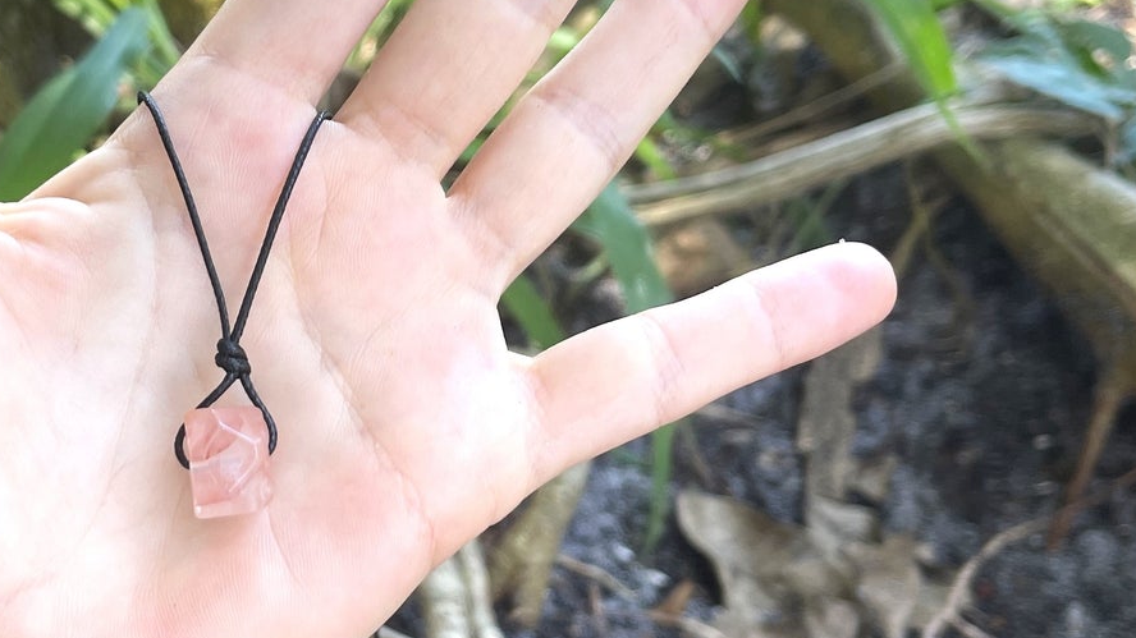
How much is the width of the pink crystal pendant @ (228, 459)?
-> 1.4 centimetres
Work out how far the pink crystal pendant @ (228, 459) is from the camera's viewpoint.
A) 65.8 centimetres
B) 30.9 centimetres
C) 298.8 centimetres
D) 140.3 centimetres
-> B
